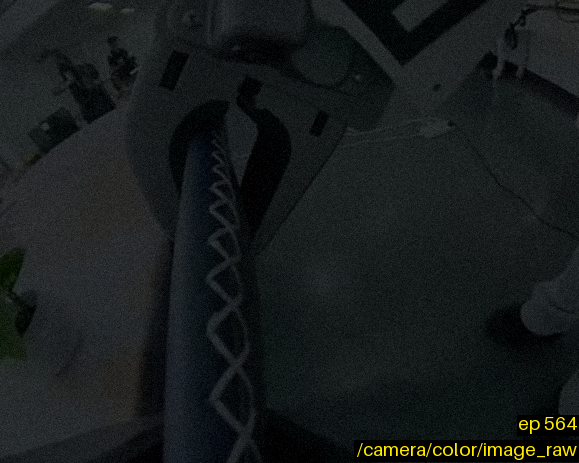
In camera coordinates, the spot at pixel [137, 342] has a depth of 13.5 centimetres.
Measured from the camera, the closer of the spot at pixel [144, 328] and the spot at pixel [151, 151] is the spot at pixel [151, 151].
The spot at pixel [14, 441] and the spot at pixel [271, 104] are 27.5 centimetres apart.
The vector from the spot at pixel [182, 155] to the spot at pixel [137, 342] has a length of 11.7 centimetres.
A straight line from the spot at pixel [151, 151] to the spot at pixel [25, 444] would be 21.5 centimetres long.
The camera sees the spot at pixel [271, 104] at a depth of 11.8 centimetres.
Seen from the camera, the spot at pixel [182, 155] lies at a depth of 11.9 centimetres.
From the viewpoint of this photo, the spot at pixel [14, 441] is 8.1 centimetres away.
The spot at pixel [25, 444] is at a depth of 8.1 centimetres.
